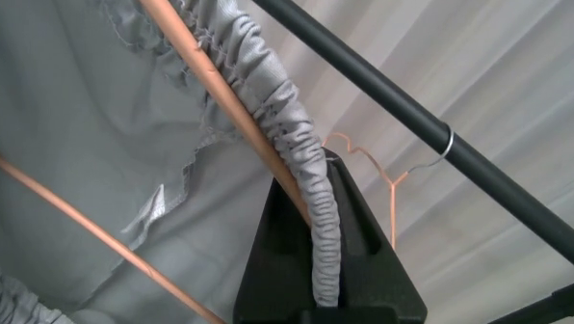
point column 357, row 14 z-depth:
34.1 inches.
camera depth of point column 562, row 199:
32.2 inches.
range to point column 567, row 271:
34.2 inches.
depth difference (point column 452, row 213 farther than point column 537, row 166):
5.6 inches.
